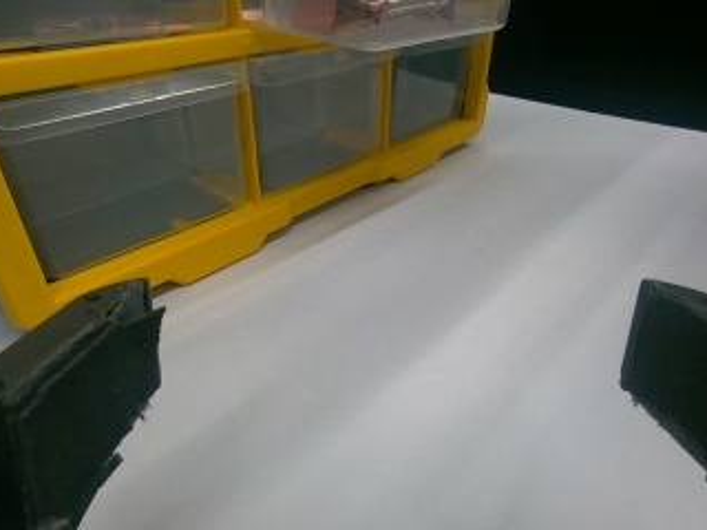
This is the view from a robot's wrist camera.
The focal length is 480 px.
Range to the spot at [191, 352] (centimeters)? 22.0 cm
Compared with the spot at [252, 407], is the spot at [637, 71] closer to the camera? no
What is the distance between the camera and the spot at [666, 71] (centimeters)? 49.5 cm
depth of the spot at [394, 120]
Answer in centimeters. 36.3 cm
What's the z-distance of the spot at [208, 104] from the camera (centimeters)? 24.0 cm
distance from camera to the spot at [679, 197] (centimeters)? 36.6 cm
